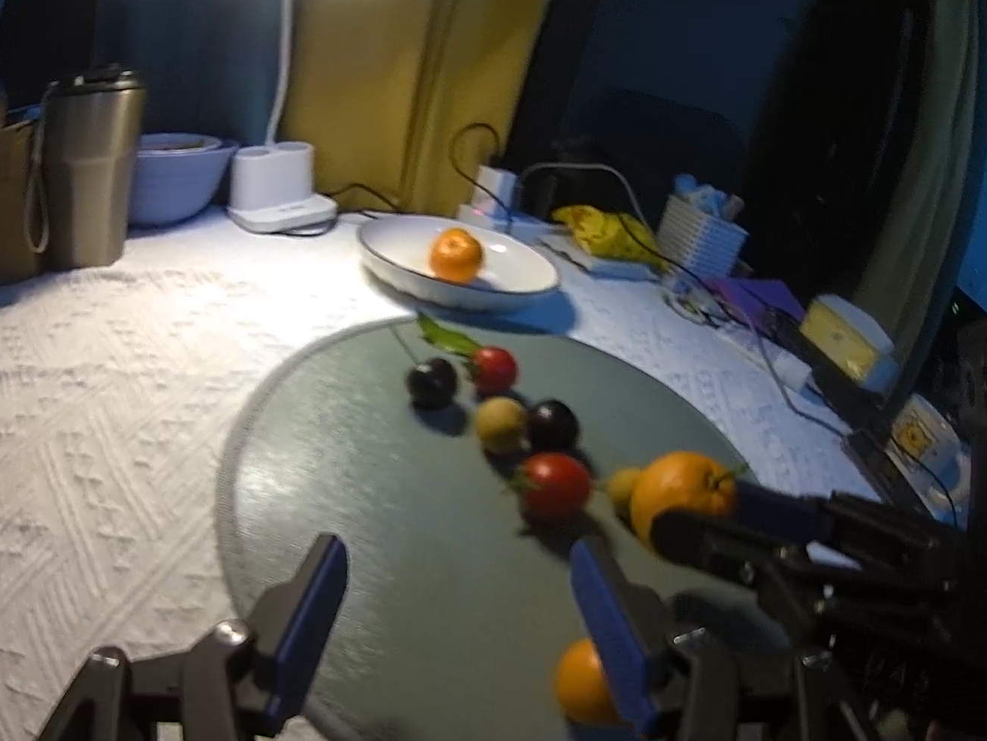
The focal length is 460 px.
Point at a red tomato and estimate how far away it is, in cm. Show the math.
Location: (553, 485)
Edge pixels: (545, 453), (564, 518)
Size in the image = √((564 - 545)² + (518 - 453)²) = 68 px
True size ≈ 2.8 cm
Depth = focal length · true size / size in the image = 460 · 2.8 / 68 = 18.9 cm
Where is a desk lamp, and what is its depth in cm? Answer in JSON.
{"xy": [273, 198], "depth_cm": 40.7}
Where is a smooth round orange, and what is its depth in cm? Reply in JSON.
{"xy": [457, 255], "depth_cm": 34.2}
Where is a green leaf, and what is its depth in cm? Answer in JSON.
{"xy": [457, 343], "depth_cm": 29.6}
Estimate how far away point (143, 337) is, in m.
0.23
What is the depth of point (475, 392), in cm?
26.1
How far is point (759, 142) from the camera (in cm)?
68.9
